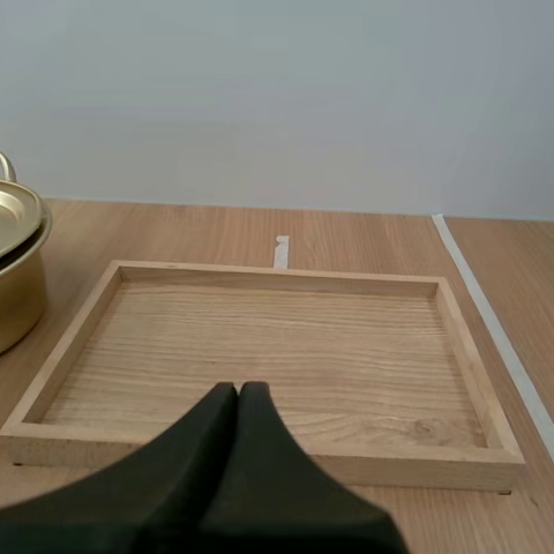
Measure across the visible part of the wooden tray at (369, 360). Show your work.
Real size ~ 25.7 cm
Edges: (47, 362), (490, 386)
Apparent size = sqrt((490 - 47)**2 + (386 - 362)**2) = 444 px
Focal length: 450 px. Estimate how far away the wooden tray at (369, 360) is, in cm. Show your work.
Depth = focal length * real size / apparent size = 450 * 25.7 / 444 = 26.0 cm
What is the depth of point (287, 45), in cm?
38.5
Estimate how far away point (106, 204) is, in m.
0.473
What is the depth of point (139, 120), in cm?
42.7
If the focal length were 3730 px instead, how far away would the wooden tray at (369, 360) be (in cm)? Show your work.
Depth = focal length * real size / apparent size = 3730 * 25.7 / 444 = 215.9 cm
